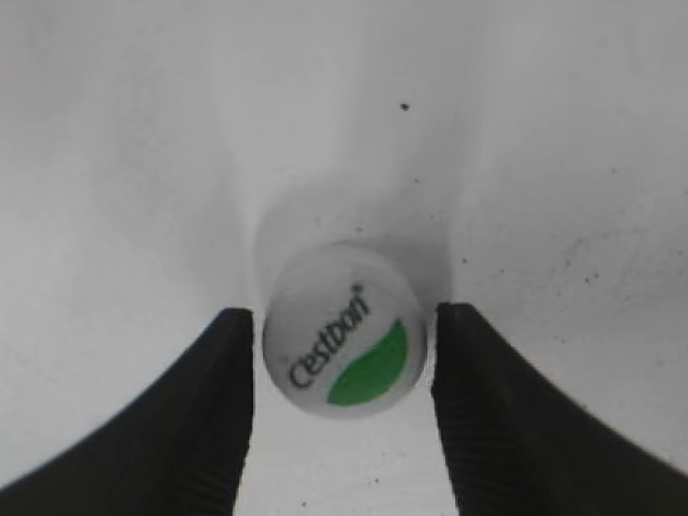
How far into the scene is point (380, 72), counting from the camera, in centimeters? Roughly 10.5 cm.
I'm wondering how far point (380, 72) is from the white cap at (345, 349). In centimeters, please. Roughly 4.9 cm.
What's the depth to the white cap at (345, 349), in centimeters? Roughly 11.0 cm.
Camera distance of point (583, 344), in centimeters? Roughly 12.0 cm.
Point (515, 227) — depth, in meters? Roughly 0.113 m.
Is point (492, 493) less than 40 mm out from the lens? No.
